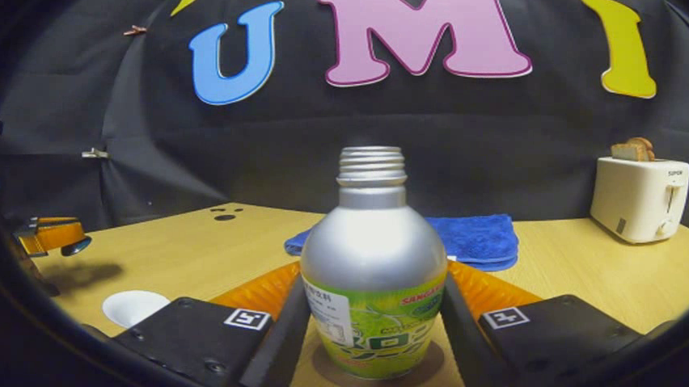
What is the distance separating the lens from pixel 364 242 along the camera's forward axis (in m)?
0.091

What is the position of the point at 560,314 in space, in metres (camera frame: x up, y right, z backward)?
(-0.052, 0.072, -0.055)

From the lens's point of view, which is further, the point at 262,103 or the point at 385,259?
the point at 262,103

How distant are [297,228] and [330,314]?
430mm

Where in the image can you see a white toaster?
(639, 197)

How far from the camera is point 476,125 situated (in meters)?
0.375

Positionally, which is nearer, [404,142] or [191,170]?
[404,142]

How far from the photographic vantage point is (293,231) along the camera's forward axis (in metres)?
0.502

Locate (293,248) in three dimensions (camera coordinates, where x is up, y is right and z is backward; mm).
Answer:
(-100, -82, -396)

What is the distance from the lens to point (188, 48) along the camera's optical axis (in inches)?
19.56

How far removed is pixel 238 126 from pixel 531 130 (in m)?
0.603

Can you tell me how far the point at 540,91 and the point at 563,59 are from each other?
0.090 metres

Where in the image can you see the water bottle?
[373,241]

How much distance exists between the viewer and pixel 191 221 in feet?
1.929

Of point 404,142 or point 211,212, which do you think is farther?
point 211,212

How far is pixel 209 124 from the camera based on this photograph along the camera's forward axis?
0.560m

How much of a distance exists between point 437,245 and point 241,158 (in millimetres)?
571

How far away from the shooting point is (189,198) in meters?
0.640

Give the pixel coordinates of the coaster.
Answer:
(430, 369)

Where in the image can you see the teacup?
[133, 305]

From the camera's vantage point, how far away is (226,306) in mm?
81
